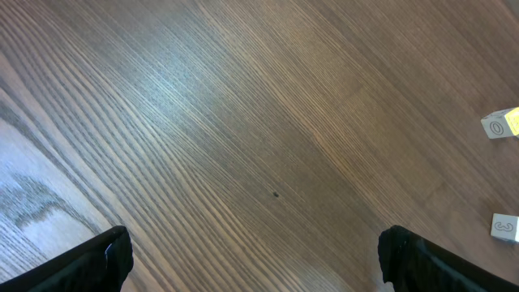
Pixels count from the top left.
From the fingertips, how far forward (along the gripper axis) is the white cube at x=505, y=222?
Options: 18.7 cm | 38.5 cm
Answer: 18.7 cm
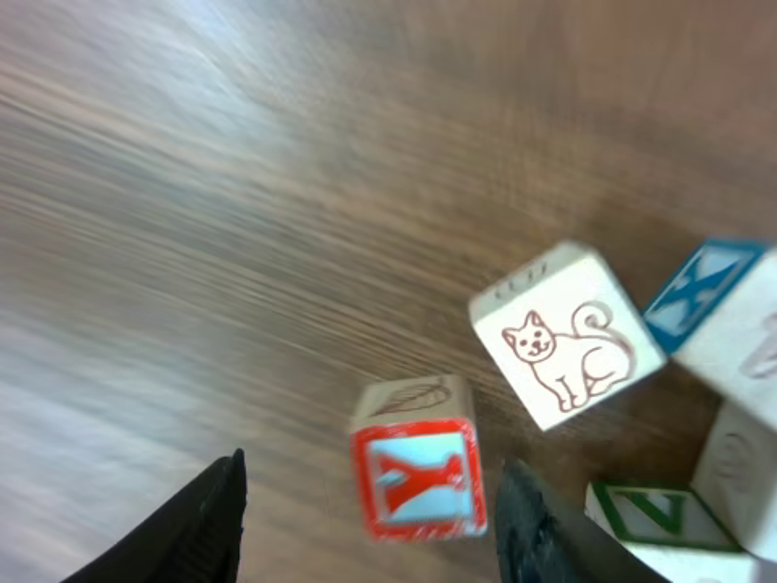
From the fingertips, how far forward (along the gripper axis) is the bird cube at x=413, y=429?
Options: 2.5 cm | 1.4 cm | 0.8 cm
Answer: 2.5 cm
